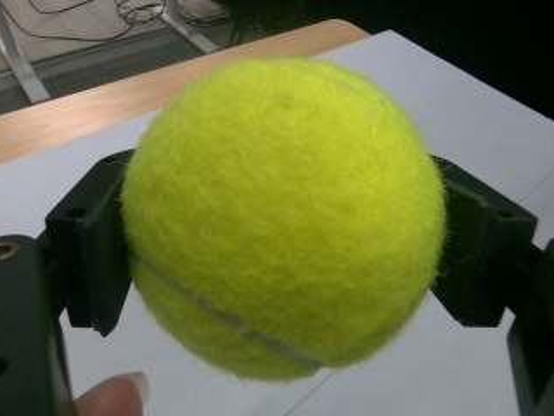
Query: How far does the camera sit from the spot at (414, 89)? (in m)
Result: 0.501 m
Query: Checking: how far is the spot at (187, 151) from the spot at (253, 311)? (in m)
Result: 0.032 m
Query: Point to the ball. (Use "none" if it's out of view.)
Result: (281, 215)
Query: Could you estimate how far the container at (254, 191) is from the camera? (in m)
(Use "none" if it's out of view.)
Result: none
